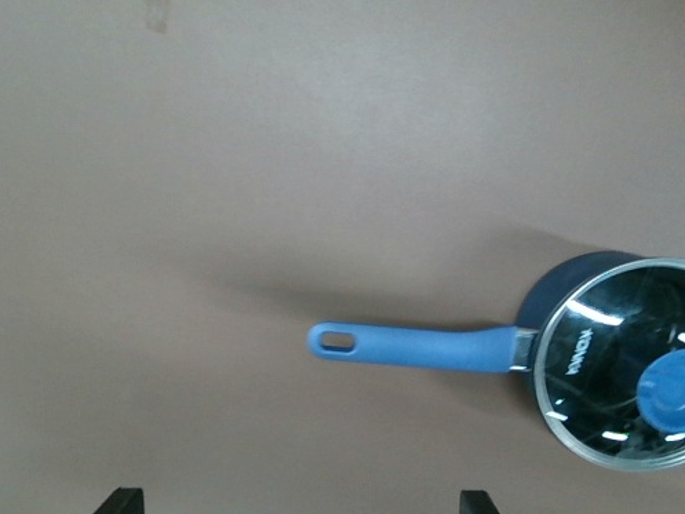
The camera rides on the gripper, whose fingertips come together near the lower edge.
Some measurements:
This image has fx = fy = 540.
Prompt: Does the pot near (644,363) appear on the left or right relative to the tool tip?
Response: From what I can see, right.

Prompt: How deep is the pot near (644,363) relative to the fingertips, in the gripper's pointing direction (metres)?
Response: The pot near (644,363): 0.229 m.

